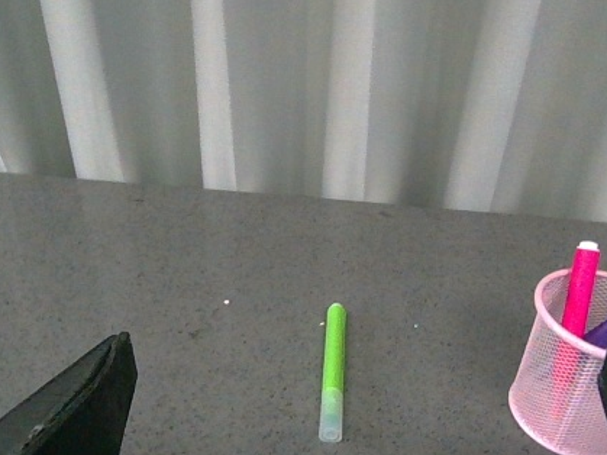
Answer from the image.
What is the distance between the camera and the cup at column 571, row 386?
356 mm.
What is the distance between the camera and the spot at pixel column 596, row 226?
654 mm.
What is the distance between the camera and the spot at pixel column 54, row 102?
690 mm.
